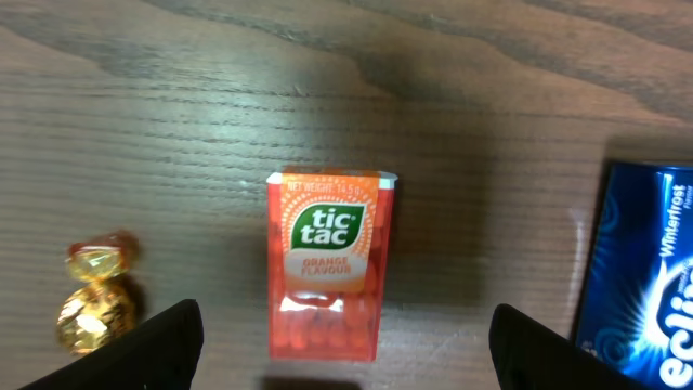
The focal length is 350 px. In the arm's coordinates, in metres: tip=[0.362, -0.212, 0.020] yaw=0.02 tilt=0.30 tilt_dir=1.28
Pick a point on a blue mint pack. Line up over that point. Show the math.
Blue mint pack: pixel (640, 270)
Where the gripper would land: (337, 298)
Offset right in the image: about 0.098 m
Offset up in the image: about 0.011 m
Image right, in the arm's axes = (cos(yaw), sin(yaw)) = (cos(0.02), sin(0.02)) = (1.000, 0.020)
Image up, in the arm's axes = (-sin(yaw), cos(yaw)) = (-0.020, 1.000)
Move = offset right * image right + offset up * image up = 0.098 * (1.000, 0.020) + 0.011 * (-0.020, 1.000) = (0.098, 0.013) m
Goal = tip + move = (0.362, -0.212) + (0.098, 0.013) = (0.460, -0.199) m
Length of the move = sqrt(0.098^2 + 0.013^2) = 0.099 m
Lined up already (within 0.02 m)? 0.099 >= 0.02, so no
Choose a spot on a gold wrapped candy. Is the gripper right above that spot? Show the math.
Gold wrapped candy: pixel (100, 303)
Where the gripper would land: (337, 298)
Offset right in the image: about -0.075 m
Offset up in the image: about -0.002 m
Image right, in the arm's axes = (cos(yaw), sin(yaw)) = (cos(0.02), sin(0.02)) = (1.000, 0.020)
Image up, in the arm's axes = (-sin(yaw), cos(yaw)) = (-0.020, 1.000)
Move = offset right * image right + offset up * image up = -0.075 * (1.000, 0.020) + (-0.002) * (-0.020, 1.000) = (-0.075, -0.004) m
Goal = tip + move = (0.362, -0.212) + (-0.075, -0.004) = (0.287, -0.216) m
Length of the move = sqrt((-0.075)^2 + (-0.004)^2) = 0.075 m
Lined up (within 0.02 m)? 0.075 >= 0.02, so no
